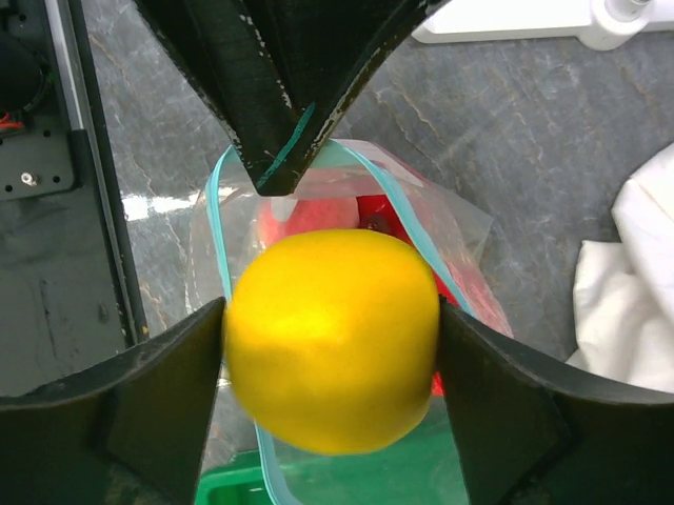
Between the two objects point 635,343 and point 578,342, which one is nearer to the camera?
point 635,343

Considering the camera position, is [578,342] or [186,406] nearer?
[186,406]

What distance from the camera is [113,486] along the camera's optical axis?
0.073 meters

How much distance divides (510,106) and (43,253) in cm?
43.3

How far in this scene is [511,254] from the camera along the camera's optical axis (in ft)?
1.219

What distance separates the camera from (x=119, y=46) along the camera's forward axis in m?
0.358

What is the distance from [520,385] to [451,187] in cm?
31.0

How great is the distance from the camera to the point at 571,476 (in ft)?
0.214

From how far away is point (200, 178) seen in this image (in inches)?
14.20

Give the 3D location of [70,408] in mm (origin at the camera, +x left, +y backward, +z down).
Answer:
(39, -61, 23)

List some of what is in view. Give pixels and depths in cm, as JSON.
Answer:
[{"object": "yellow fruit", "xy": [332, 337], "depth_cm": 11.4}]

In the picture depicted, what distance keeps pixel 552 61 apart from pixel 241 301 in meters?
0.386

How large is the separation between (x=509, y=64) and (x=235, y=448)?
0.424m

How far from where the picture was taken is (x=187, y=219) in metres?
0.360

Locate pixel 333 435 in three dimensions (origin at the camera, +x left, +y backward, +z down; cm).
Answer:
(0.1, -11.7, 5.2)

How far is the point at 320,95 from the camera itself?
111mm

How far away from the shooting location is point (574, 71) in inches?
14.75

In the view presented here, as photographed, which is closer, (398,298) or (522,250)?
(398,298)
